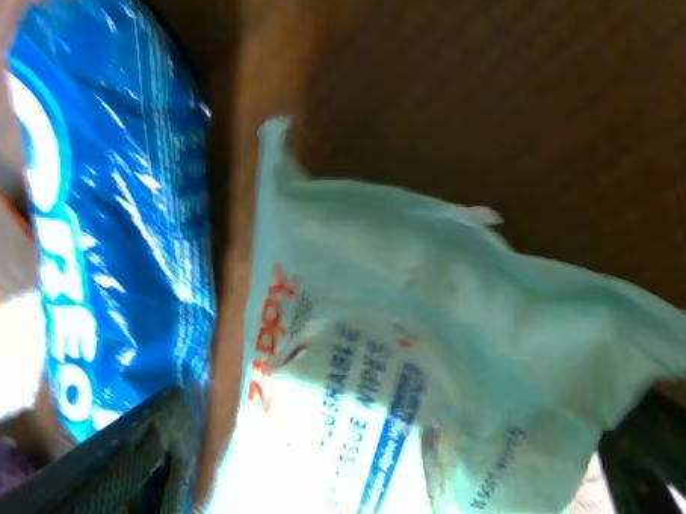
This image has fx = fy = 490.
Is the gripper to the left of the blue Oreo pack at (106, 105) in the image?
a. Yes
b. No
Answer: b
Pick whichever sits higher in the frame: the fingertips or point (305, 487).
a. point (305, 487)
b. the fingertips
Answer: b
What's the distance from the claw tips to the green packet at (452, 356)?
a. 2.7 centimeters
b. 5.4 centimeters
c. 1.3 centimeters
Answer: a
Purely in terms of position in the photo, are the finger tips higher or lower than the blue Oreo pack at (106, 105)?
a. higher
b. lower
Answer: b
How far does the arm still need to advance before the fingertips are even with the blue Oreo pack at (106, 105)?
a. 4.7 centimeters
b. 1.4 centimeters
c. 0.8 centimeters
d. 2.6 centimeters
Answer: d
